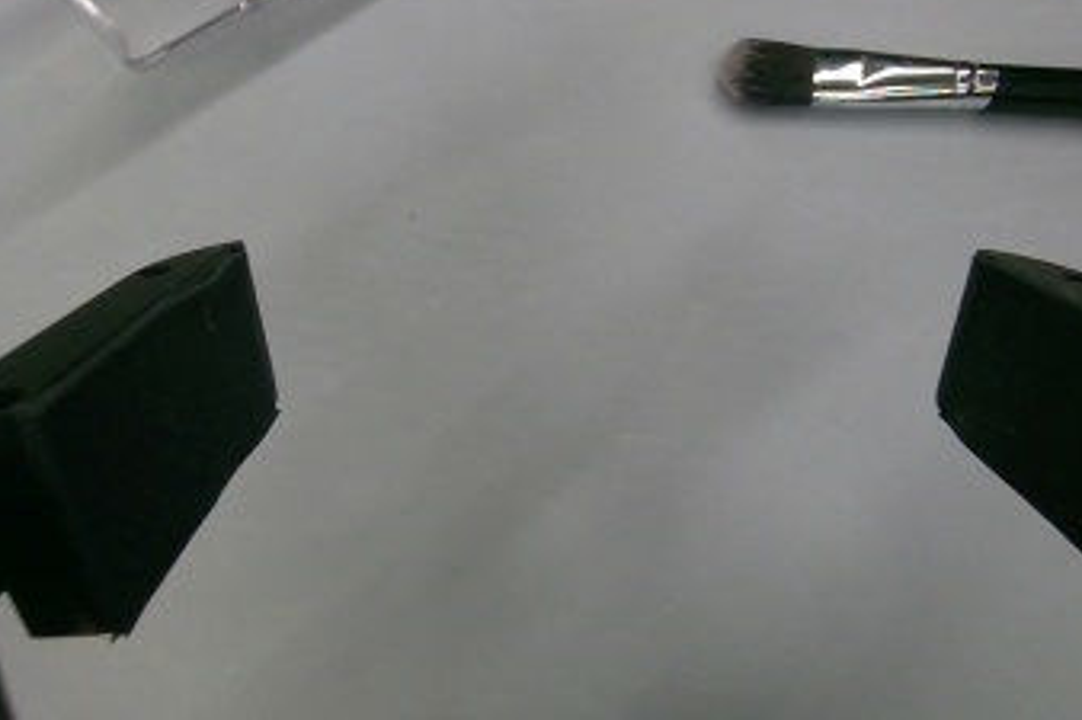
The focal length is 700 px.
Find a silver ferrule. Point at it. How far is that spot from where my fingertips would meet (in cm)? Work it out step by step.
Where the fingertips would meet: pixel (597, 306), depth ≈ 10.8 cm
Silver ferrule: pixel (862, 78), depth ≈ 19.1 cm
Forward = object depth - fingertip depth = 19.1 - 10.8 = 8.3 cm
Right of the fingertips ≈ 7.7 cm
Down from the fingertips ≈ -6.7 cm
Total distance = √(forward² + right² + down²) = √(8.3² + 7.7² + (-6.7)²) = 13.2 cm
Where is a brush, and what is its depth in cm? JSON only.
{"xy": [776, 72], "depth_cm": 19.1}
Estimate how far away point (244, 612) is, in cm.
15.6
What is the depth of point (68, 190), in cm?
19.6
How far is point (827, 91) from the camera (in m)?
0.190
